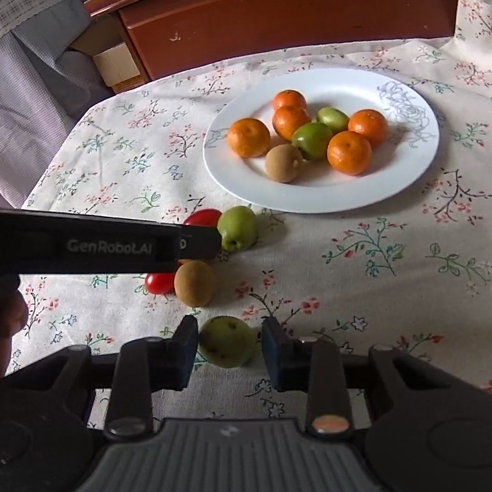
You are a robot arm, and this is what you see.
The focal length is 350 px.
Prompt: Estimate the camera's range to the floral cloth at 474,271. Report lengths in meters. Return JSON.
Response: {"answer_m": 0.167}

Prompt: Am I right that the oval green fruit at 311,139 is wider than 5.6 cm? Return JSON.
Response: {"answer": false}

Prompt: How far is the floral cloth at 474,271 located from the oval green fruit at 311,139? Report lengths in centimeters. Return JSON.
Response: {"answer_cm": 14.7}

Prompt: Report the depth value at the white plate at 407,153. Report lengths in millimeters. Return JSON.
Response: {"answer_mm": 228}

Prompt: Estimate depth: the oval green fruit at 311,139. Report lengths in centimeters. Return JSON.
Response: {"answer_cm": 24.4}

